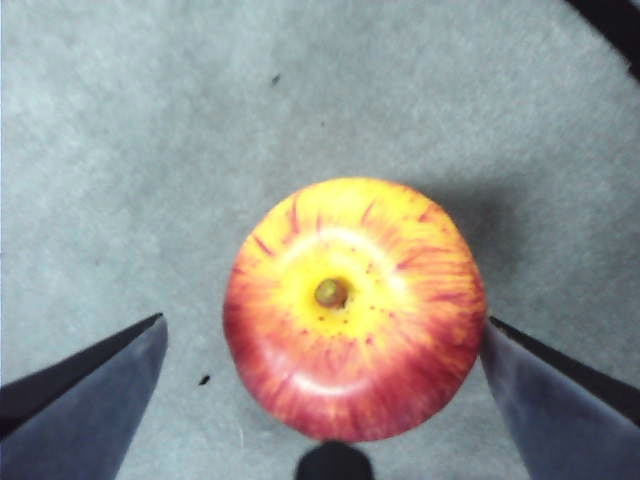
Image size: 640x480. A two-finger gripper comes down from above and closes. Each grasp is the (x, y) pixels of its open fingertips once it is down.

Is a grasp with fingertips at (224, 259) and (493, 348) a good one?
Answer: Yes

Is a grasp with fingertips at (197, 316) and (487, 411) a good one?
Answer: Yes

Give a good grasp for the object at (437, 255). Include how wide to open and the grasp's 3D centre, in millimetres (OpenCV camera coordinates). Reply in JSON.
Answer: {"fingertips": [[288, 171], [420, 447]], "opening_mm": 87, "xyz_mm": [7, 18, 131]}

